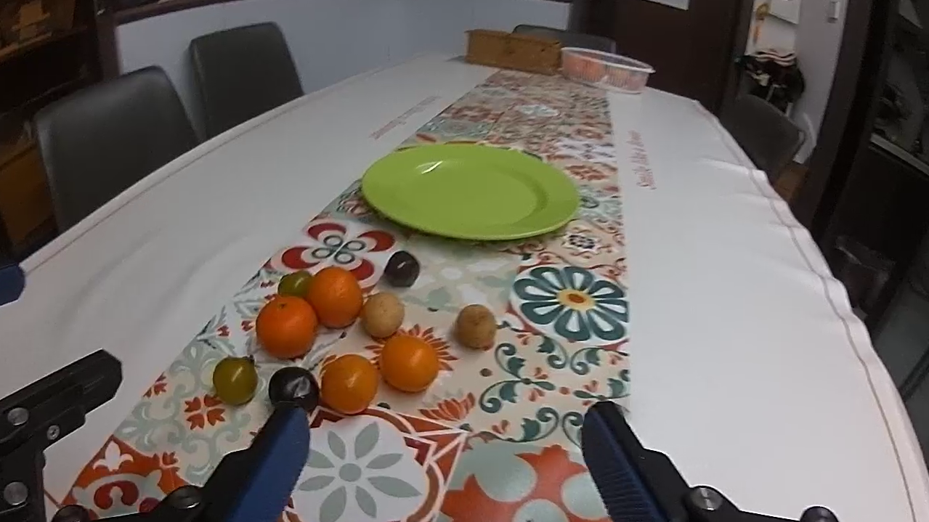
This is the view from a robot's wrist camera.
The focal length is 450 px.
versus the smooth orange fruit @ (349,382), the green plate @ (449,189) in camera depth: farther
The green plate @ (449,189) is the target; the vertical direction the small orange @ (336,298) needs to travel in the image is up.
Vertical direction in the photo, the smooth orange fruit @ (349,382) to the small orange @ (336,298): up.
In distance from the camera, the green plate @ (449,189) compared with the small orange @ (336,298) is farther.
